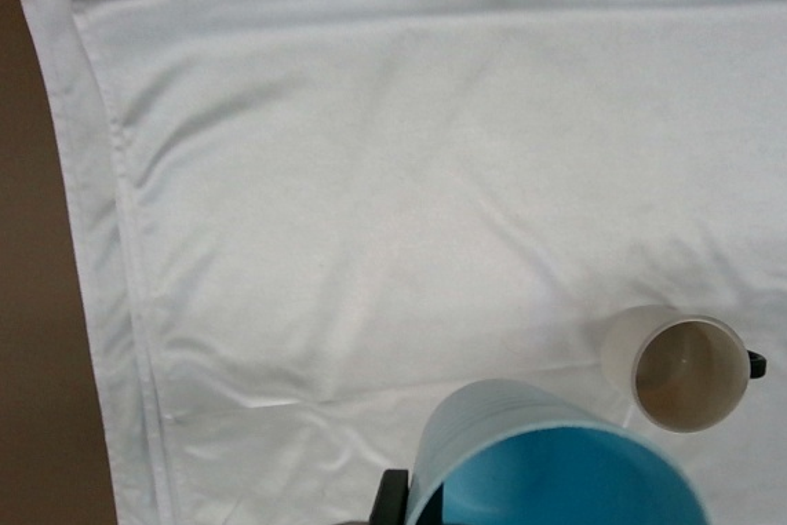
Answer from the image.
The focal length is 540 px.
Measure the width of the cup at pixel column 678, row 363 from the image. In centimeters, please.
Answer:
11.5
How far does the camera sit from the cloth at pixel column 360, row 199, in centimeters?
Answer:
45.8
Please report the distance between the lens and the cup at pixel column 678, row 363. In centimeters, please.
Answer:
47.2
